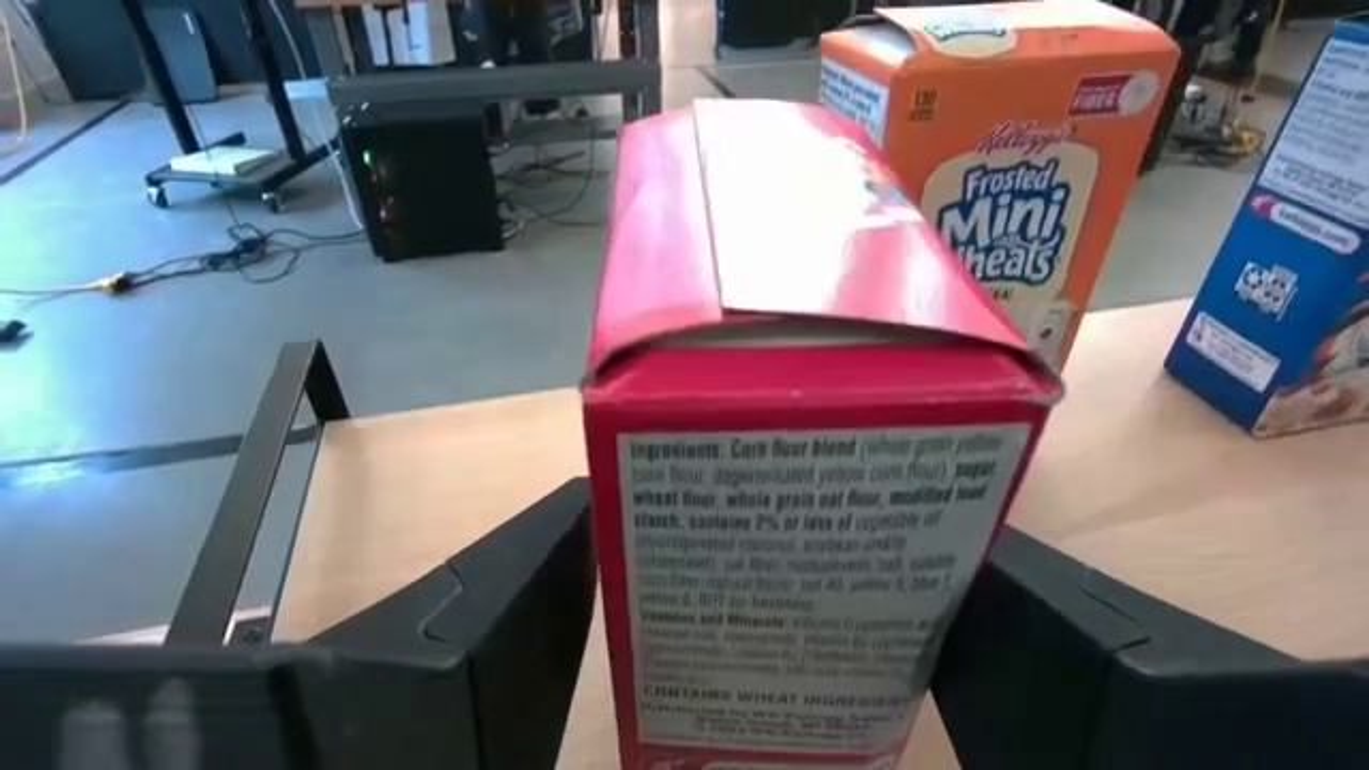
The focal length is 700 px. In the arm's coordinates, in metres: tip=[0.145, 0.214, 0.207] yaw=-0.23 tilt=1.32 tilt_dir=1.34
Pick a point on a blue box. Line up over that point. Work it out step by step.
Blue box: pixel (1271, 345)
Where the gripper would land: (753, 511)
Error right in the image ≈ 0.174 m
Error up in the image ≈ 0.108 m
Image right, in the arm's axes = (cos(yaw), sin(yaw)) = (cos(-0.23), sin(-0.23)) = (0.974, -0.228)
Image up, in the arm's axes = (-sin(yaw), cos(yaw)) = (0.228, 0.974)
Move = error right · image right + error up · image up = 0.174 · (0.974, -0.228) + 0.108 · (0.228, 0.974) = (0.194, 0.066) m
New position = tip + move = (0.145, 0.214) + (0.194, 0.066) = (0.339, 0.280) m
Length of the move = √(0.194² + 0.066²) = 0.205 m
Lined up before the move (within 0.02 m)? 0.205 ≥ 0.02, so no
